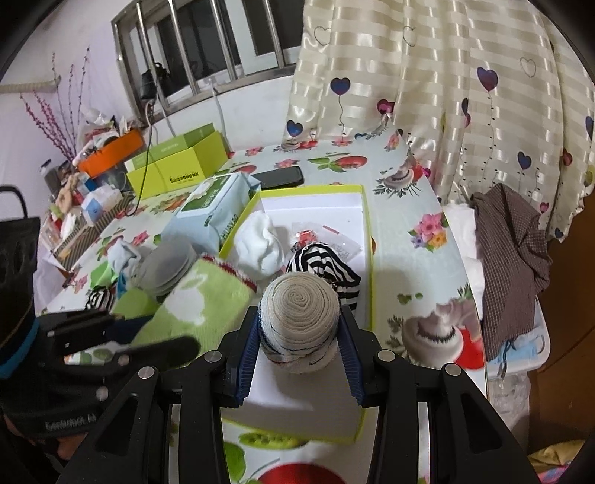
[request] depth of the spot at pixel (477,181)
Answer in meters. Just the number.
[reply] 0.480
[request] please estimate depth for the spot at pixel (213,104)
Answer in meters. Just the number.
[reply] 0.525
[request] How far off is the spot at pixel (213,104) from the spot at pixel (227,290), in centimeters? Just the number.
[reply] 62.2
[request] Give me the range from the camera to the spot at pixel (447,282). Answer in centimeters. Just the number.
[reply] 18.1
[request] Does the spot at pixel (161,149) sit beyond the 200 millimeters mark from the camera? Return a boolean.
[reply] true
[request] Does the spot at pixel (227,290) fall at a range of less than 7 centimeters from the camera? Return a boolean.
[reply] false
